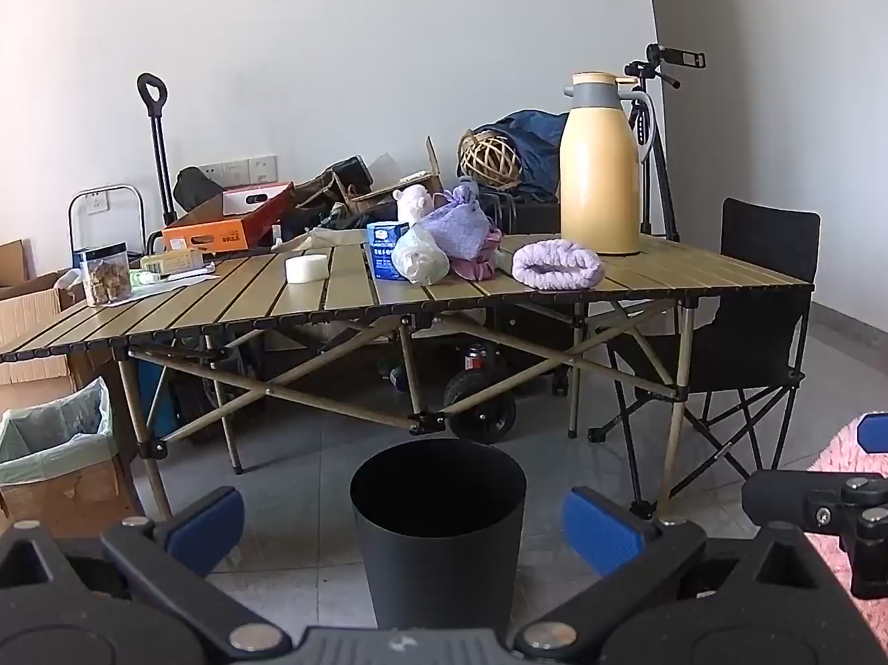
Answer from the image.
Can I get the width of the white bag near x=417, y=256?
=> 7.0 centimeters.
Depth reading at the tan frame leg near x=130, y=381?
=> 61.1 centimeters.
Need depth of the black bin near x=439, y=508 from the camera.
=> 73.1 centimeters.
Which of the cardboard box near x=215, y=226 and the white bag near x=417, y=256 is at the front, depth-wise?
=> The white bag.
